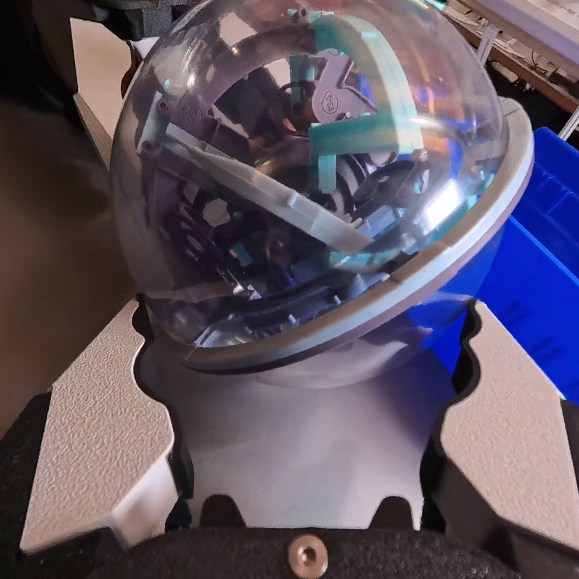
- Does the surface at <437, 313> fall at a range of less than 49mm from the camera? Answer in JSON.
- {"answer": false}
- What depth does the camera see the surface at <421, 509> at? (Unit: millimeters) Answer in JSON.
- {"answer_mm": 158}
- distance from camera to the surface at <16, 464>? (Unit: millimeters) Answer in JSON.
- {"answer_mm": 67}
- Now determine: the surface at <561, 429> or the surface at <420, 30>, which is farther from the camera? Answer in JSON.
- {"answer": "surface at <420, 30>"}
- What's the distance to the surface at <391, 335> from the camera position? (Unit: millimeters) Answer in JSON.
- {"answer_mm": 99}
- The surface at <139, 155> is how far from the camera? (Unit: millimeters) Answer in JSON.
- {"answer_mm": 112}
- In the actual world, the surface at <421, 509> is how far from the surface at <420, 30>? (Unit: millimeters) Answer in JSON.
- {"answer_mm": 196}
